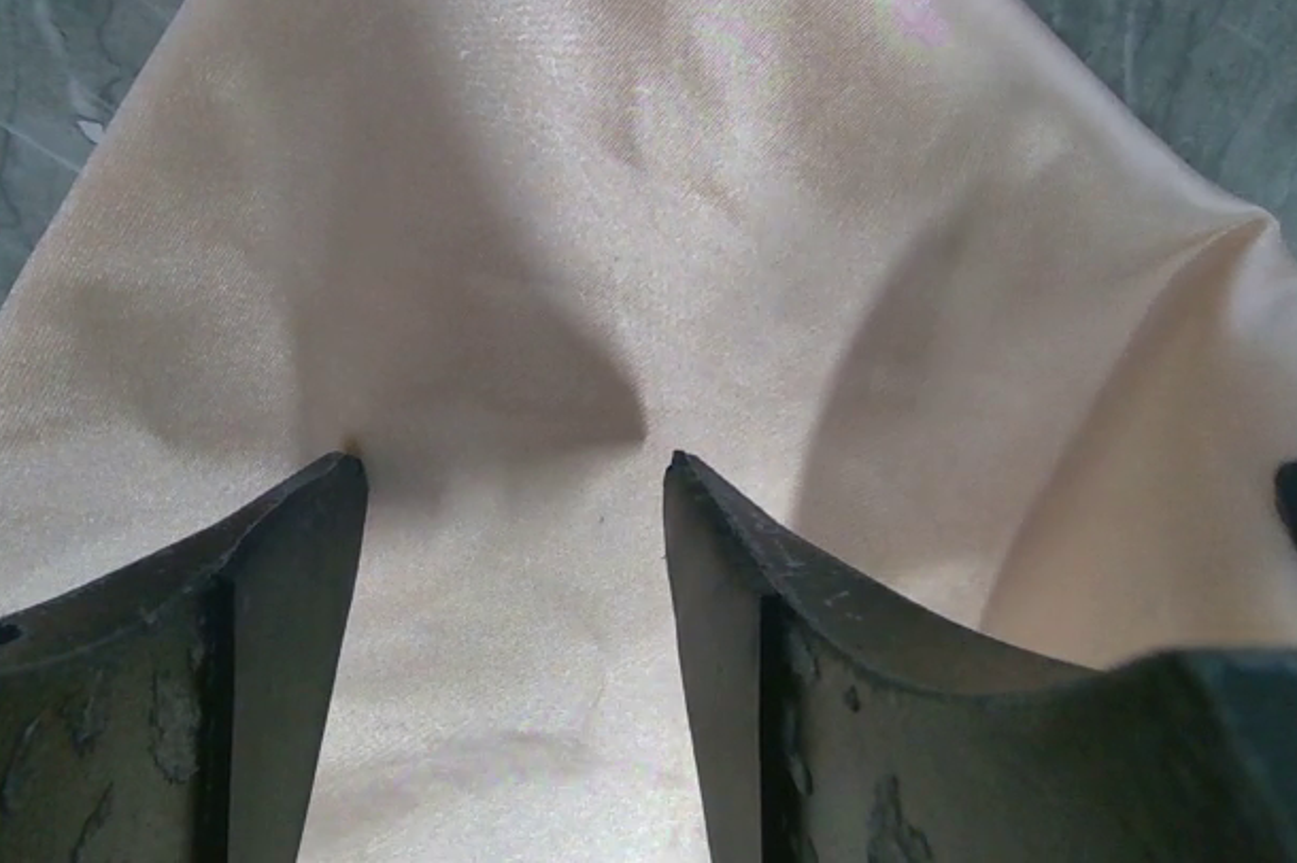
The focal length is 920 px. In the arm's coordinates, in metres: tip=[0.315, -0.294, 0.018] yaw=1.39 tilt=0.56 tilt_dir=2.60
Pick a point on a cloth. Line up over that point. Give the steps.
Cloth: at (611, 166)
Where the gripper would land: (498, 445)
Offset right in the picture ≈ 0.017 m
Offset up in the picture ≈ 0.047 m
Picture right, in the arm's axes = (cos(yaw), sin(yaw)) = (cos(1.39), sin(1.39)) = (0.180, 0.984)
Picture up, in the arm's axes = (-sin(yaw), cos(yaw)) = (-0.984, 0.180)
Move = offset right × picture right + offset up × picture up = 0.017 × (0.180, 0.984) + 0.047 × (-0.984, 0.180) = (-0.043, 0.025) m
Goal = tip + move = (0.315, -0.294) + (-0.043, 0.025) = (0.272, -0.269) m
Distance to move = √((-0.043)² + 0.025²) = 0.050 m
Lined up before moving (within 0.02 m)? 0.050 ≥ 0.02, so no
